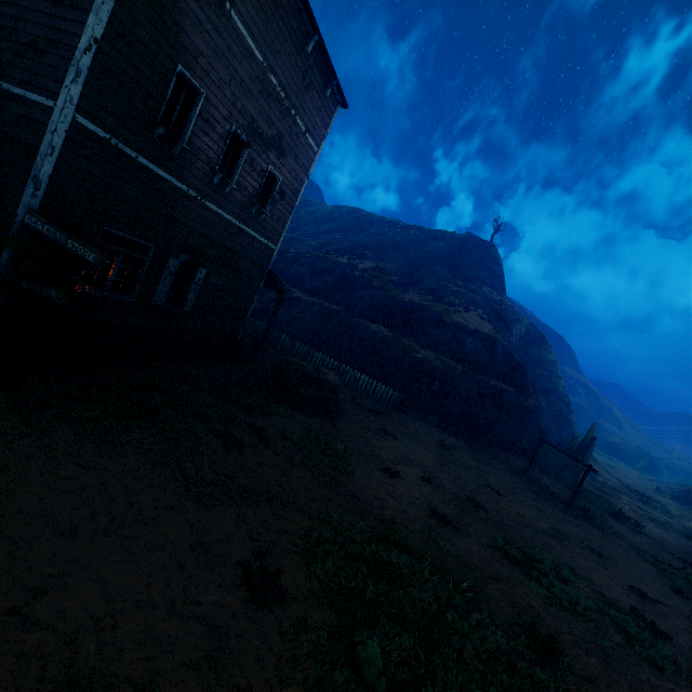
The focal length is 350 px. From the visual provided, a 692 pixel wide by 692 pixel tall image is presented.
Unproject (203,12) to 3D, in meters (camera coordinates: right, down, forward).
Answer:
(-3.06, -7.17, 7.44)

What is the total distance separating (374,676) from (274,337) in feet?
58.0

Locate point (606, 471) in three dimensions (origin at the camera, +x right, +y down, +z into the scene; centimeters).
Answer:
(2673, 1295, 3556)

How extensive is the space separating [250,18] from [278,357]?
13889 millimetres

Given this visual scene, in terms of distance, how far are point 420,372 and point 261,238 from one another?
43.0 ft

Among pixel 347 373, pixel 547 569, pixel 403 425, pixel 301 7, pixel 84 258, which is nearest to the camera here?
pixel 84 258

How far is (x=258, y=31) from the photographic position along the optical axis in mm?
8828

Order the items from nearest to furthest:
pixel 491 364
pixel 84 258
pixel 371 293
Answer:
pixel 84 258
pixel 491 364
pixel 371 293

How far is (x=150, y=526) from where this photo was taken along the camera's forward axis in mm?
4914

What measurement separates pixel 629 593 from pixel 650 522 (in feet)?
53.4

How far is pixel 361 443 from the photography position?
11789 mm

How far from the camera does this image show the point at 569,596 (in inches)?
319

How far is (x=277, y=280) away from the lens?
14.5m

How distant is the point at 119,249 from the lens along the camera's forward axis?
26.3 feet

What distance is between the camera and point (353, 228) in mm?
54875

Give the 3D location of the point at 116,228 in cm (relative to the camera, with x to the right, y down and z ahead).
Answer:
(-517, -264, 779)

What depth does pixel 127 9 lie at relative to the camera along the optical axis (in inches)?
246

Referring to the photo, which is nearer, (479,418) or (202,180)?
(202,180)

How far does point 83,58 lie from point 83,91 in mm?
485

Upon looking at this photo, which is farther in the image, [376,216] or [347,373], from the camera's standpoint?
[376,216]

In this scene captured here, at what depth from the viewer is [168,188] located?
849 cm

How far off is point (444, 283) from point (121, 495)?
35.3 metres

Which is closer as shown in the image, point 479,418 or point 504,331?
point 479,418
